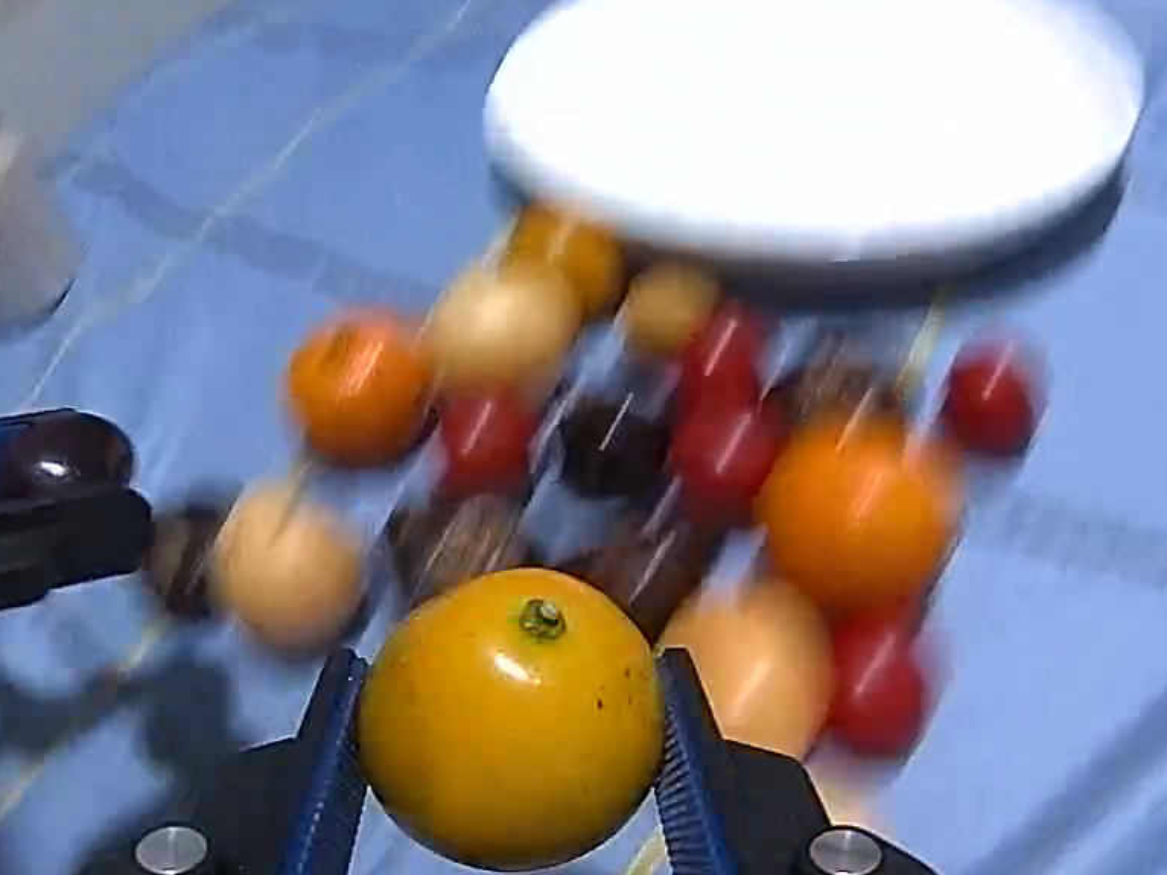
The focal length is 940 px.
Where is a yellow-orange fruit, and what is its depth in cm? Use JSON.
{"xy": [507, 719], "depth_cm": 9.9}
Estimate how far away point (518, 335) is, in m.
0.264
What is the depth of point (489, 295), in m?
0.271
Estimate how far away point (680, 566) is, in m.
0.207
